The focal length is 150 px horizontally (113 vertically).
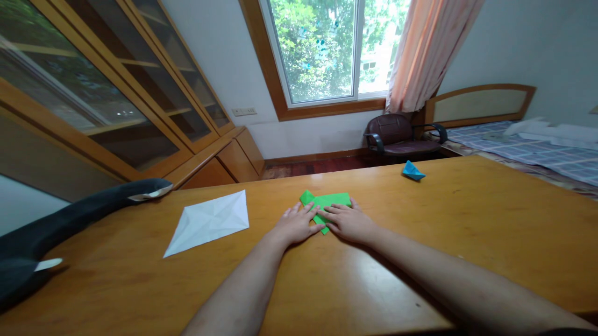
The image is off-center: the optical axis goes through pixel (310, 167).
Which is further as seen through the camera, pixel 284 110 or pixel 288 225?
pixel 284 110

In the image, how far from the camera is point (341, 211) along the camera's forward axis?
0.38m

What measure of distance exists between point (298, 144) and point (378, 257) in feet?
5.51

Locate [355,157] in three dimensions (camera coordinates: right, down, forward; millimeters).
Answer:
(593, -179, 1939)

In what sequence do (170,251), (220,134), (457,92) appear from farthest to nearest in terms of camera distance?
(457,92) > (220,134) > (170,251)

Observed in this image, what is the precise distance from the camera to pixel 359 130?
179.2 cm

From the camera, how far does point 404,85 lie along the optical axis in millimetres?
1394

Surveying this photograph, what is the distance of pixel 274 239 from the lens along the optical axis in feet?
1.00

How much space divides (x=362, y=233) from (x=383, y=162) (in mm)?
1881

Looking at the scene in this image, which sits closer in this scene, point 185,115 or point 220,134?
point 220,134

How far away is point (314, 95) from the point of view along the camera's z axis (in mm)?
4737

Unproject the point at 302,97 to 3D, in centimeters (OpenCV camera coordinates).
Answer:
(-25.0, -280.9, 435.2)

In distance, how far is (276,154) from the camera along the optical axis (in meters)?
1.91

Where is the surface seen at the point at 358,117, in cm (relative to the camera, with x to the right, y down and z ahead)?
(55.0, -77.6, 169.1)

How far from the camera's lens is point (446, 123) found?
1662 mm

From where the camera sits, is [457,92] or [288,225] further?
[457,92]

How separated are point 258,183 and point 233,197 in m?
0.11

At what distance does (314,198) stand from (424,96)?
5.916ft

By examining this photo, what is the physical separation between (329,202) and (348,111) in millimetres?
1582

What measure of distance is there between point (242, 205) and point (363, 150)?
5.942 feet

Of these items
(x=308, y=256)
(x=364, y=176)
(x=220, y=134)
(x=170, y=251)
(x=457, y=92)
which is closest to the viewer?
(x=308, y=256)

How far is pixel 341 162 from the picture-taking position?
1915 millimetres

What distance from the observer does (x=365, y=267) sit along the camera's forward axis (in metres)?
0.29
